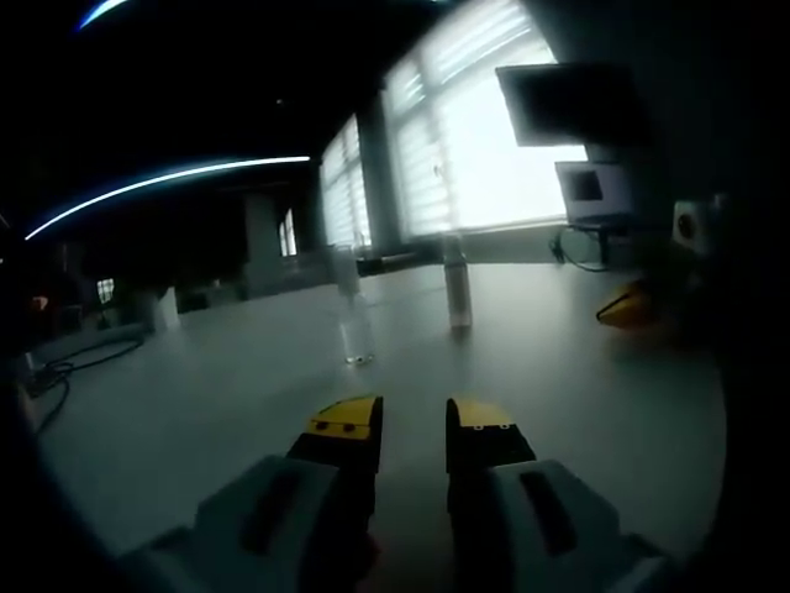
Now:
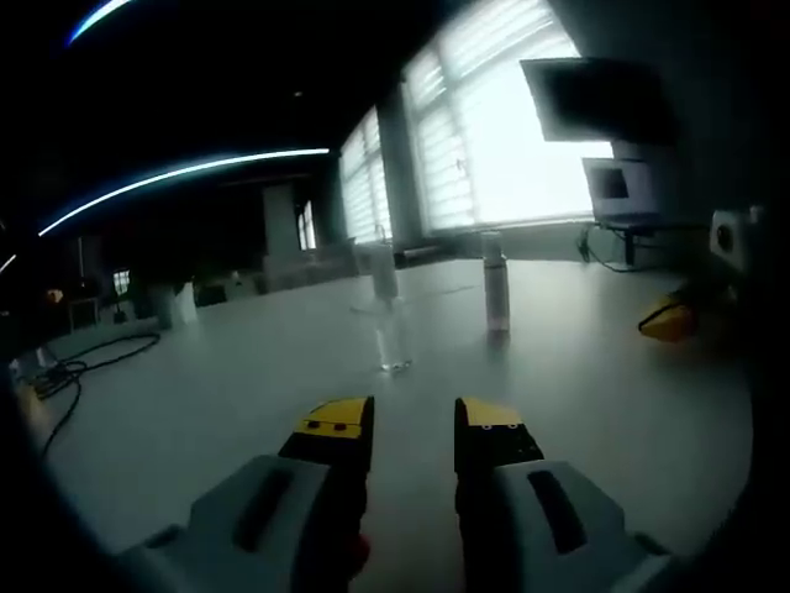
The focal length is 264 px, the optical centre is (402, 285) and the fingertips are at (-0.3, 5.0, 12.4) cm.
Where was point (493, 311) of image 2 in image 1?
[454, 308]
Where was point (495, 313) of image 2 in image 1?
[456, 309]
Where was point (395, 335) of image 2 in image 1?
[358, 329]
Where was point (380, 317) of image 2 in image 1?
[345, 313]
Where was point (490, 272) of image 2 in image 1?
[450, 270]
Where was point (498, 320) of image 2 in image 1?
[459, 316]
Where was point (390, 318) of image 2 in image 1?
[353, 313]
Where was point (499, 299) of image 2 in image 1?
[460, 296]
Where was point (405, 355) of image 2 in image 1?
[368, 348]
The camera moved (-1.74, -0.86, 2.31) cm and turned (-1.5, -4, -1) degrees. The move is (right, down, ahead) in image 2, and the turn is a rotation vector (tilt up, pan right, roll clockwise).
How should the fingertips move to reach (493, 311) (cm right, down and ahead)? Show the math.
In image 1: (454, 308)
Lens distortion: too large to triangulate
Estimated depth ≈ 30.1 cm
Right of the camera ≈ 10.9 cm
Down from the camera ≈ 3.2 cm
Offset = (right, down, depth) - fingertips = (10.9, 3.2, 30.1) - (-0.3, 5.0, 12.4) = (11.2, -1.8, 17.7) cm
Would the fingertips close on that exact spot? no
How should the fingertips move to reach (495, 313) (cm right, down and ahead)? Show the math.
In image 1: (456, 309)
Lens distortion: too large to triangulate
Estimated depth ≈ 29.9 cm
Right of the camera ≈ 11.1 cm
Down from the camera ≈ 3.3 cm
Offset = (right, down, depth) - fingertips = (11.1, 3.3, 29.9) - (-0.3, 5.0, 12.4) = (11.4, -1.7, 17.5) cm
Would the fingertips close on that exact spot? no
